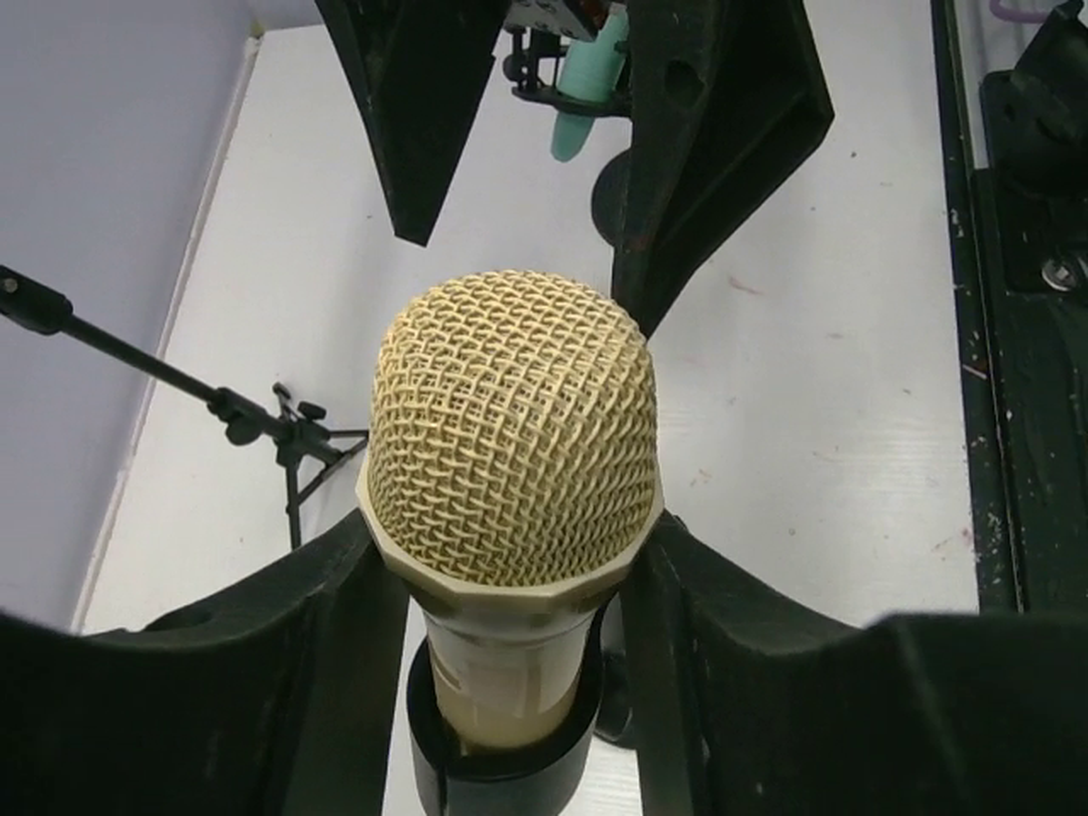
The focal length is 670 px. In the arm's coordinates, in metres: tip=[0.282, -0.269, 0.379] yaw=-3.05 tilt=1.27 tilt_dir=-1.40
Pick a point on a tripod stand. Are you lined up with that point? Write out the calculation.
Tripod stand: at (31, 305)
Going straight down, the gripper lands at: (520, 499)
Error right in the picture ~ -0.244 m
Error up in the picture ~ 0.118 m
Picture right, in the arm's axes = (cos(yaw), sin(yaw)) = (cos(-3.05), sin(-3.05)) = (-0.996, -0.091)
Picture up, in the arm's axes = (-sin(yaw), cos(yaw)) = (0.091, -0.996)
Move = error right * picture right + error up * picture up = -0.244 * (-0.996, -0.091) + 0.118 * (0.091, -0.996) = (0.254, -0.095) m
Goal = tip + move = (0.282, -0.269) + (0.254, -0.095) = (0.536, -0.364) m
Length of the move = sqrt(0.254**2 + (-0.095)**2) = 0.271 m
Lined up (within 0.02 m)? 0.271 >= 0.02, so no
